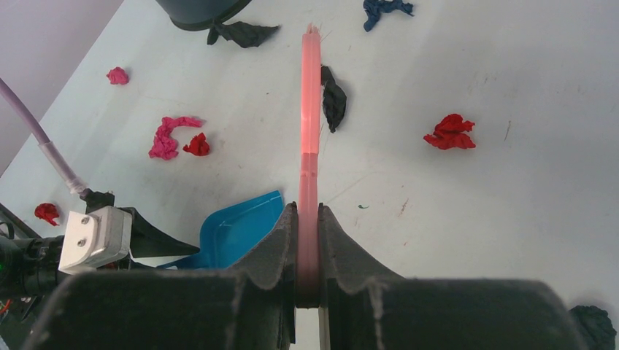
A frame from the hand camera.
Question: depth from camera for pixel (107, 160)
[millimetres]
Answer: 557 millimetres

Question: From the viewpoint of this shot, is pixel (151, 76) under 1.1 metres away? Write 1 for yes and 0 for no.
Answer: 1

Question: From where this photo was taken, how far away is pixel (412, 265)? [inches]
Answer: 12.9 inches

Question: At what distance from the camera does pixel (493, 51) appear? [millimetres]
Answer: 382 millimetres

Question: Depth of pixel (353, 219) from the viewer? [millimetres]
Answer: 366 millimetres

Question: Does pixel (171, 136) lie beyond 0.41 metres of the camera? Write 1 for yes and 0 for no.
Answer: 1

